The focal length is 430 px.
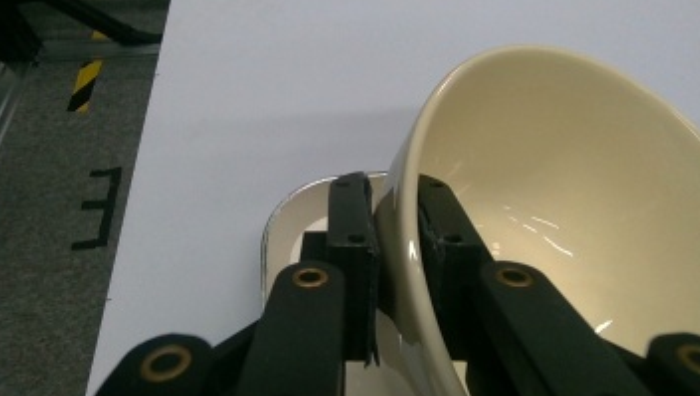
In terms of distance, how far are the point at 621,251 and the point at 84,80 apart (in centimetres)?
128.3

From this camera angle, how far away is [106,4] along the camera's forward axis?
1269 mm

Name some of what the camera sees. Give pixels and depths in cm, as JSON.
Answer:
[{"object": "bowl", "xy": [575, 215], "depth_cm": 14.3}]

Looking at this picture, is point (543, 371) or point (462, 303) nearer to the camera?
point (543, 371)

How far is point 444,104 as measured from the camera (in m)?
0.11

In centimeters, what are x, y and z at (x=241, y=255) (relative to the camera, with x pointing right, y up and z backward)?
(-4.4, -2.3, -17.4)

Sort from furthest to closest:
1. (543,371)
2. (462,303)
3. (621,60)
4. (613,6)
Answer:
(613,6)
(621,60)
(462,303)
(543,371)

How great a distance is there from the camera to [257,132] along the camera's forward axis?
0.21m

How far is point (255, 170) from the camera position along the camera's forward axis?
198mm

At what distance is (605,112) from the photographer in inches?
4.76

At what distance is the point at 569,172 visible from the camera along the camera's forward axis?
13.8cm

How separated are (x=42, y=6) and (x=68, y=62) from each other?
0.807ft

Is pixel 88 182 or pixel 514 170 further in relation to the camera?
pixel 88 182

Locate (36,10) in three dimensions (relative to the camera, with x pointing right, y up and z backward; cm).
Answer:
(-90.6, 54.0, -120.2)

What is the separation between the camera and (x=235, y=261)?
0.567ft

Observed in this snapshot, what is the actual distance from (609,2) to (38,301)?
0.97 meters

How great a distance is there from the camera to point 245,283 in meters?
0.17

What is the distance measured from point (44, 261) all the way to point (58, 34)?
70.9cm
